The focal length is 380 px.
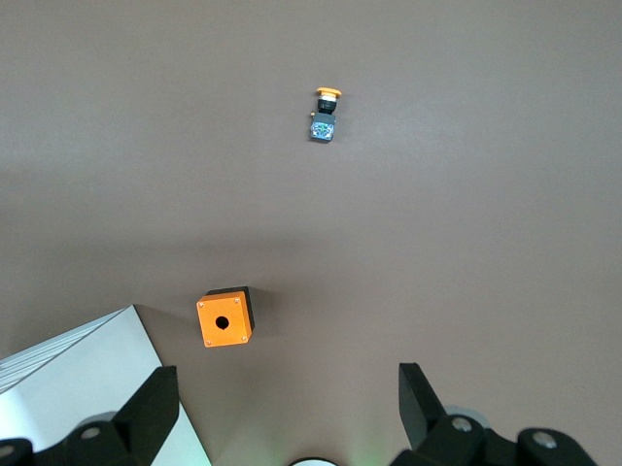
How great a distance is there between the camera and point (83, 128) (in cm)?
61.9

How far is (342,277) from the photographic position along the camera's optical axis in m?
0.64

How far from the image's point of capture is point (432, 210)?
0.62 m

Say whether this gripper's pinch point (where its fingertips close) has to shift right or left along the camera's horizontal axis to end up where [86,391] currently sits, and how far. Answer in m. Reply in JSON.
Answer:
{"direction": "left", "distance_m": 0.282}

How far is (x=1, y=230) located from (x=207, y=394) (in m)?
0.46

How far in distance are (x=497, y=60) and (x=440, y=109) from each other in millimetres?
110

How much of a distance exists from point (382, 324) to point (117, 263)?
0.47 meters

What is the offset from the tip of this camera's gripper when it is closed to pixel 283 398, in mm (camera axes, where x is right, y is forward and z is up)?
(-44, 519, -239)

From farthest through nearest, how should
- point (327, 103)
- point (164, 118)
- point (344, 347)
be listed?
point (344, 347), point (164, 118), point (327, 103)

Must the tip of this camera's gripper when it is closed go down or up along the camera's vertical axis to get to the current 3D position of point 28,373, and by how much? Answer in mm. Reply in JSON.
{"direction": "down", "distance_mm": 100}

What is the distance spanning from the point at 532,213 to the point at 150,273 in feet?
2.14

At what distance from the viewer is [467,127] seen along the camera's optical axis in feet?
1.95

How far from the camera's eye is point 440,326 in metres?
0.65

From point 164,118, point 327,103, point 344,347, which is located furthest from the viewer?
point 344,347

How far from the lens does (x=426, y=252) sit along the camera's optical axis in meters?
0.63

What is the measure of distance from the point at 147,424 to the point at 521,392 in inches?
28.33

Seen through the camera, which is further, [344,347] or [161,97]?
[344,347]

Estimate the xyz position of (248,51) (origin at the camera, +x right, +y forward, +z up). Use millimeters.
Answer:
(-102, 590, 288)

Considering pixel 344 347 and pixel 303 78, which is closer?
pixel 303 78

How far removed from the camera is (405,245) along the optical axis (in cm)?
62.8

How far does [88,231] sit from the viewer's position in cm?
64.7

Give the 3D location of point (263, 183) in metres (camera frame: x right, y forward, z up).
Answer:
(-0.082, 0.622, 0.085)

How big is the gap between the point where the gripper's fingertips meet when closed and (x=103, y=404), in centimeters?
46.6

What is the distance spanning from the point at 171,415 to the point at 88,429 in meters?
0.04

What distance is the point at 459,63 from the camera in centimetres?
57.9

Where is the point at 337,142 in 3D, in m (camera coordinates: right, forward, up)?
(0.039, 0.607, 0.149)

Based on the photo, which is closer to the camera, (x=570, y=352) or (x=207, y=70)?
(x=207, y=70)
